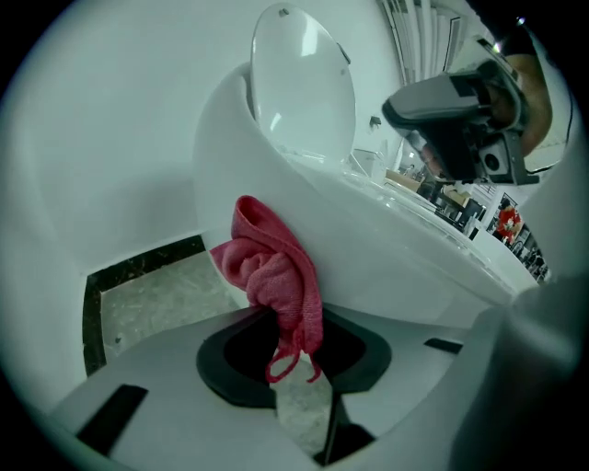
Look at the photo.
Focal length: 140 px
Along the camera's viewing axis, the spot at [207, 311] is 35.6cm out.
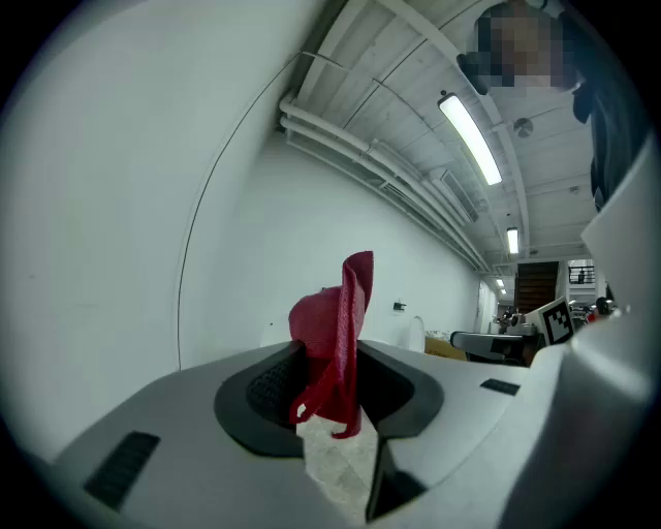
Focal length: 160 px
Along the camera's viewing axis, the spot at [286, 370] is 8.1cm out.
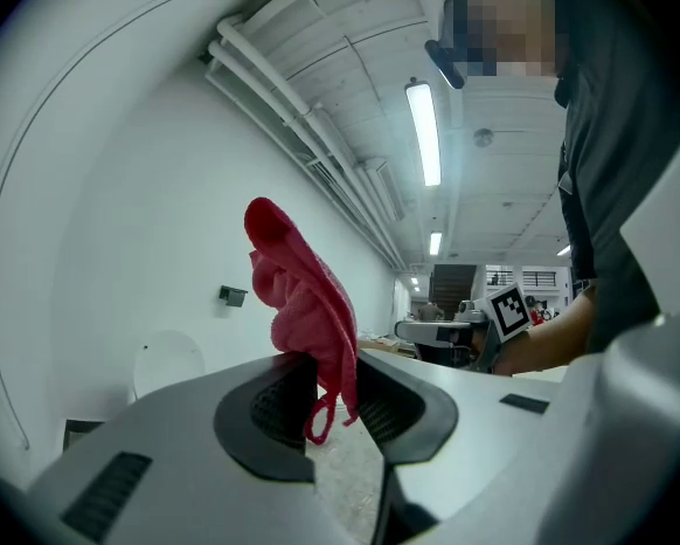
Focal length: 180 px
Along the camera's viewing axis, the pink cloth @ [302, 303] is 9.6cm out.
